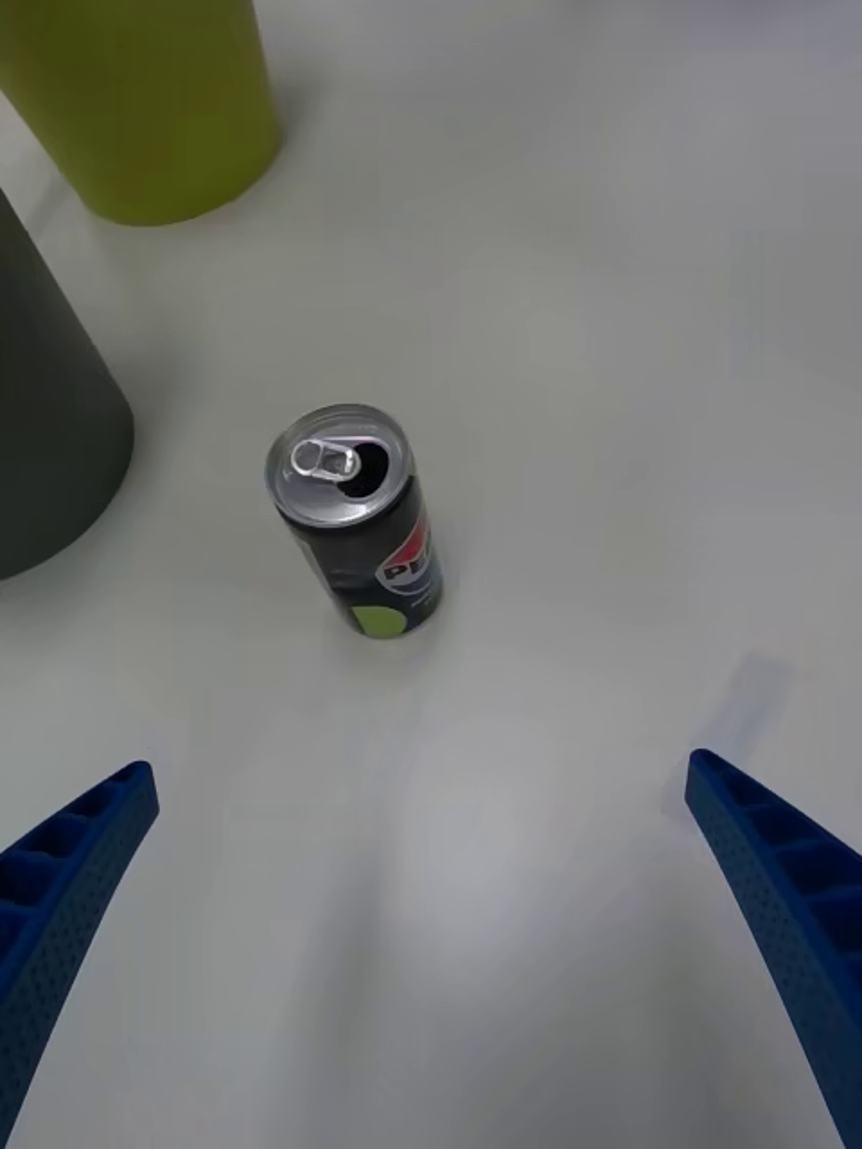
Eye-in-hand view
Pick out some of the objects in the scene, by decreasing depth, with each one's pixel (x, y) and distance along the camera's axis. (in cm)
- green cup: [157, 112]; 42.2 cm
- dark gray cup: [67, 428]; 34.0 cm
- black pepsi can: [342, 478]; 24.5 cm

